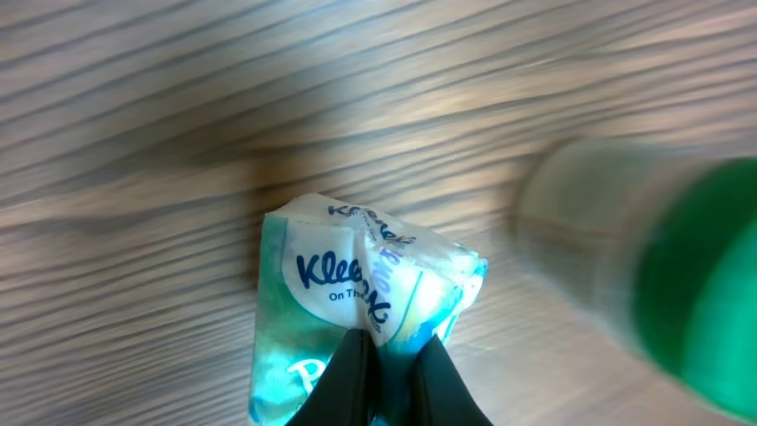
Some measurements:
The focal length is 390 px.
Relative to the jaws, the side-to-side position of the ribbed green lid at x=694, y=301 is 7.5 centimeters right.
